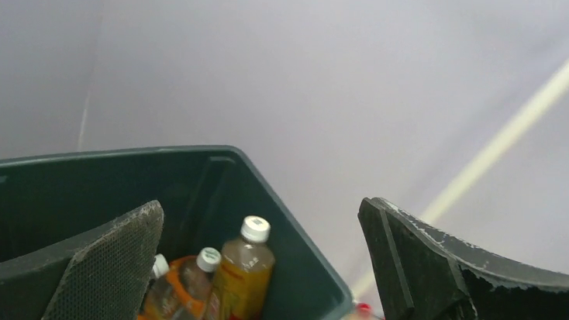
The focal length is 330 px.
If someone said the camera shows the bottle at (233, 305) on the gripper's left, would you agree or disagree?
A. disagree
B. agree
B
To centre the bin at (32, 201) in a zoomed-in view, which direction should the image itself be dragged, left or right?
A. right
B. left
A
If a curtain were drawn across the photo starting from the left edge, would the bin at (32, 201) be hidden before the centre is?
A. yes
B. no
A
